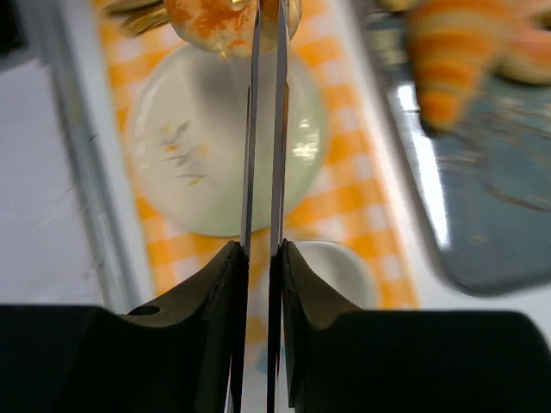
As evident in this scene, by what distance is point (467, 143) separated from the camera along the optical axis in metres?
0.322

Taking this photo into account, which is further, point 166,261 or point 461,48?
point 166,261

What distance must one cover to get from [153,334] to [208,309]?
0.114 ft

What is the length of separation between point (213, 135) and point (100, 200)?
15.1 cm

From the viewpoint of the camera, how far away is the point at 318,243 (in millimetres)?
236

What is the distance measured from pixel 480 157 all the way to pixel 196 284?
0.323 meters

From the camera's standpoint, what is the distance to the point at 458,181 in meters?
0.323

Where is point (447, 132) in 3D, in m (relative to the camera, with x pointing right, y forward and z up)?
(0.167, 0.325, 0.077)

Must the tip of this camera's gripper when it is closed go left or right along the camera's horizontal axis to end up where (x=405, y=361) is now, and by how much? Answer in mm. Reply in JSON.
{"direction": "right", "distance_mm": 18}

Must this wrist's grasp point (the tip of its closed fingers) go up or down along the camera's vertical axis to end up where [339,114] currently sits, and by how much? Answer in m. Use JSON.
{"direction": "up", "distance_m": 0.113}

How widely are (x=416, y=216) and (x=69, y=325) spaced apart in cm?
33.7

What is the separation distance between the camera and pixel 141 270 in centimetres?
36.8

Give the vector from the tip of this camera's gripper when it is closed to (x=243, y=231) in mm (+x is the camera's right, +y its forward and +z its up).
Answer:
(-27, 192, -3)

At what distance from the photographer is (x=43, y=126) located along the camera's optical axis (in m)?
0.393

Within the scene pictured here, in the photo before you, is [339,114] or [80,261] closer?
[339,114]

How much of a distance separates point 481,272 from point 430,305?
57 mm

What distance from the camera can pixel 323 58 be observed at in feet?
1.119

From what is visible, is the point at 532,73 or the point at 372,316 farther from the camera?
the point at 532,73

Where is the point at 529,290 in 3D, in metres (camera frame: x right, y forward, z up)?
(0.236, 0.310, -0.073)

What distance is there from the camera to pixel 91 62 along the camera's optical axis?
0.391m

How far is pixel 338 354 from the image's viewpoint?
0.102 feet

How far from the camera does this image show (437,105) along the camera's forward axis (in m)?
0.294

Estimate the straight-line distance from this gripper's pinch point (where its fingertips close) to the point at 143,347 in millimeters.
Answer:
111

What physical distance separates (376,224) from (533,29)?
0.210 metres

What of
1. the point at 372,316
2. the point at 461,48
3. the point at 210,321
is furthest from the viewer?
the point at 461,48

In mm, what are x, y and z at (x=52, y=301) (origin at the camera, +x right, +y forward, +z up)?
(-256, 384, -104)

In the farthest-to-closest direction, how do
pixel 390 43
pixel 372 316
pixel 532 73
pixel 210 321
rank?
1. pixel 390 43
2. pixel 532 73
3. pixel 210 321
4. pixel 372 316
